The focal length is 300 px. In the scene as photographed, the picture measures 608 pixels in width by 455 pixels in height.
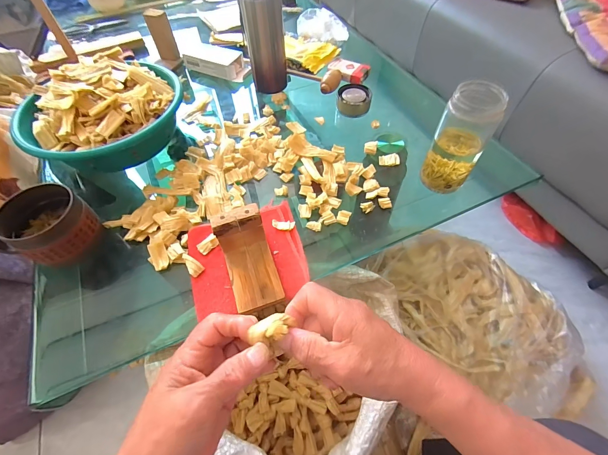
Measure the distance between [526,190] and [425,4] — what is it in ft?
2.072

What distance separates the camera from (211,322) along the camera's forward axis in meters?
0.242

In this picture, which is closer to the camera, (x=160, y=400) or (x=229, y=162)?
(x=160, y=400)

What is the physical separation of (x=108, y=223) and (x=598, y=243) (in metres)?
1.065

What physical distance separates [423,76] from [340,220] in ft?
2.800

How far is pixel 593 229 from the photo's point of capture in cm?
73.6

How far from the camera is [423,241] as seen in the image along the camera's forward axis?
2.617ft

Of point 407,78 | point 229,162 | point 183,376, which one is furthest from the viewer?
point 407,78

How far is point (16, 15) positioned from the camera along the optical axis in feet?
4.202

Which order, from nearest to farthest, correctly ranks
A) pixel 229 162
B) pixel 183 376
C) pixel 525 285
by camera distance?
1. pixel 183 376
2. pixel 229 162
3. pixel 525 285

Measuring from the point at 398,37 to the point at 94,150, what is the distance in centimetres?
104.8

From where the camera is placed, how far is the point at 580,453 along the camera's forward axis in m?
0.212

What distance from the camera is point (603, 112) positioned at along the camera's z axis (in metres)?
0.611

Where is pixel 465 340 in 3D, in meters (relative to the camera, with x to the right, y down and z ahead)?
(0.344, 0.240, 0.635)

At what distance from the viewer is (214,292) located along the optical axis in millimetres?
389

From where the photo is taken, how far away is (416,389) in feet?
0.745

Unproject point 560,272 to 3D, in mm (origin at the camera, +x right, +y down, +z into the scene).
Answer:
(730, 129, 852)

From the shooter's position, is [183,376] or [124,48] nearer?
[183,376]

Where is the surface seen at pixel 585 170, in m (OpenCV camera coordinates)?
(0.652, -0.133, 0.691)

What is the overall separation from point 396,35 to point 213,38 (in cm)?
66.1

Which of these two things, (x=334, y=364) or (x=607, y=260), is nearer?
(x=334, y=364)

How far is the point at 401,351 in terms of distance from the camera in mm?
237

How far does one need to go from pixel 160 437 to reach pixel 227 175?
389mm
